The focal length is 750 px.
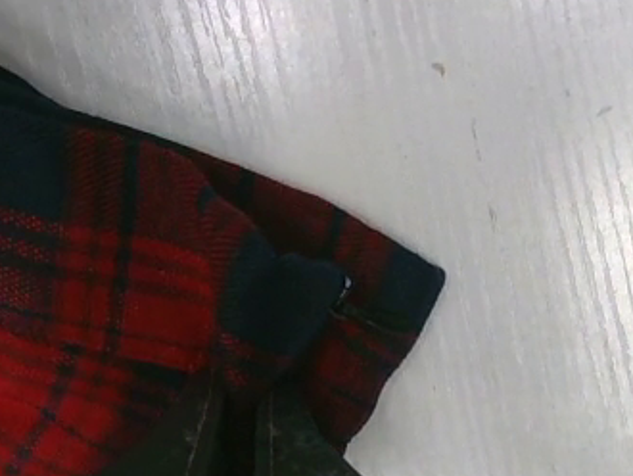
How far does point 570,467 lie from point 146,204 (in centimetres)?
10.2

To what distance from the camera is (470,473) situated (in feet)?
0.515

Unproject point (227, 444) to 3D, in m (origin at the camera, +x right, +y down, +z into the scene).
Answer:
(-0.017, 0.038, 0.137)

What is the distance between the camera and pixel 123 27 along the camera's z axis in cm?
15.0

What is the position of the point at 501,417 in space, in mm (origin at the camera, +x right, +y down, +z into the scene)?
(38, 37, 155)

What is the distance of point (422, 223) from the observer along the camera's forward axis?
0.151 m

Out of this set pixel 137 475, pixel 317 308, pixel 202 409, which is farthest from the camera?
pixel 317 308

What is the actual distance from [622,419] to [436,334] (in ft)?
0.137

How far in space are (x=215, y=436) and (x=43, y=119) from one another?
7.1 cm

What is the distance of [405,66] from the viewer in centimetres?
14.7

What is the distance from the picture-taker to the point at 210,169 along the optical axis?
14.8 cm

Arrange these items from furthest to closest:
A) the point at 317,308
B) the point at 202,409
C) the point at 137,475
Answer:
the point at 317,308 > the point at 202,409 > the point at 137,475

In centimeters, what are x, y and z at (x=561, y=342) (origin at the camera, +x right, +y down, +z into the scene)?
(4.9, 2.1, 15.2)

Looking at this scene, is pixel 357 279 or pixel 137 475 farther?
pixel 357 279

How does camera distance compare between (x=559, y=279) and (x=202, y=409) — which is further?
(x=559, y=279)

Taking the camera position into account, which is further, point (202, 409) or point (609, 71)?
point (609, 71)

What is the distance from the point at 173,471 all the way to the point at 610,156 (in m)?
0.102

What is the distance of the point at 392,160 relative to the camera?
150 mm

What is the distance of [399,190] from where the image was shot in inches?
5.92

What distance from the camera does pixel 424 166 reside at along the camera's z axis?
14.9cm

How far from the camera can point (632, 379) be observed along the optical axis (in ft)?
0.499

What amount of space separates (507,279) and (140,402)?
0.078 m

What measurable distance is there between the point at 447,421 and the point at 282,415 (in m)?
0.050
